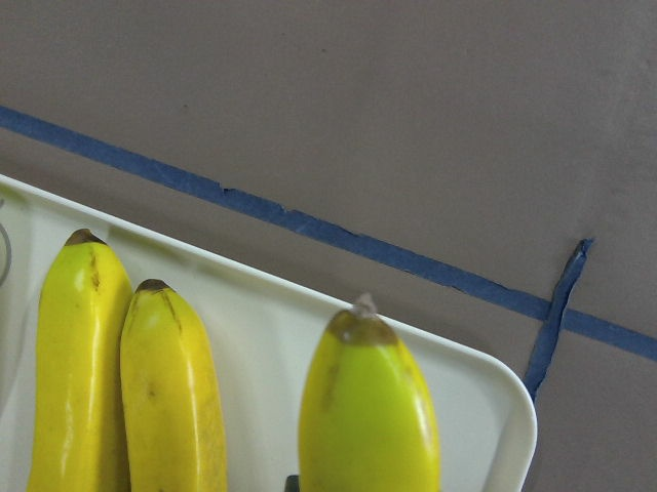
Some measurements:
Give the depth of the surface at 645,30 relative to the camera.
Answer: 22.8 centimeters
Range to the surface at 308,256?
Answer: 22.4 centimeters
So is the surface at 488,116 further from the camera than 40 centimeters, would you say?
Answer: No
